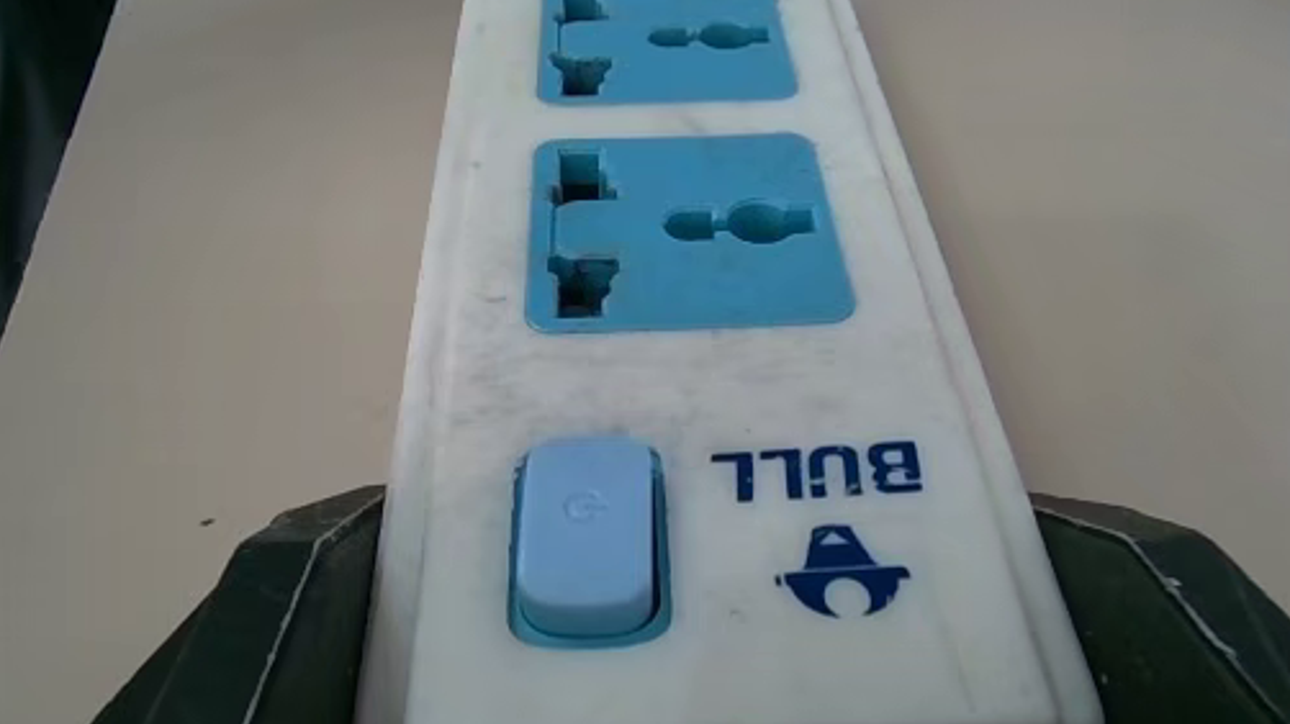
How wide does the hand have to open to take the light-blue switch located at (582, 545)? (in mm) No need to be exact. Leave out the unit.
12
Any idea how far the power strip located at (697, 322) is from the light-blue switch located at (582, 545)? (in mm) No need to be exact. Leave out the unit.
29
